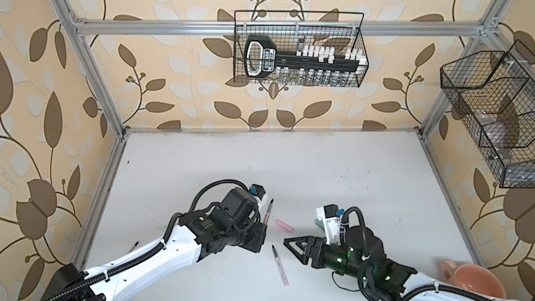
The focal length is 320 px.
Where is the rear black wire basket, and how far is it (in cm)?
(271, 49), 82.8 cm
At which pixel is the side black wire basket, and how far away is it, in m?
(526, 123), 0.762 m
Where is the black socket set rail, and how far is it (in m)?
(262, 57), 0.847 m
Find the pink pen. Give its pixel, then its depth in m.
(282, 272), 0.883 m
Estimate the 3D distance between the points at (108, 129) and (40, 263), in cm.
54.2
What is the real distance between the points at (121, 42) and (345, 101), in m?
0.771
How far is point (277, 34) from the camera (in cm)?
93.5
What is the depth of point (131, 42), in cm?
98.7
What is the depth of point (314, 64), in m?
0.836
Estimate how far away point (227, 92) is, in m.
1.126
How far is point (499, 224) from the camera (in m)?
0.898
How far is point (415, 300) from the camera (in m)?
0.564
